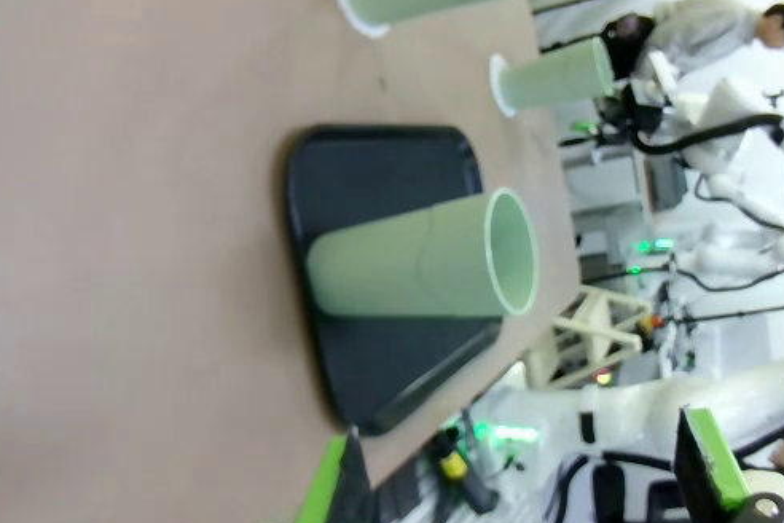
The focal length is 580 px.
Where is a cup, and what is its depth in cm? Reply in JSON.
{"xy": [458, 259], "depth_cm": 36.5}
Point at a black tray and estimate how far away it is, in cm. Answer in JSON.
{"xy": [351, 176], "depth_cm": 50.4}
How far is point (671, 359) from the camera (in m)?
2.499
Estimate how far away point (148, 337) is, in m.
0.301
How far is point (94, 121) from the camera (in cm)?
28.2
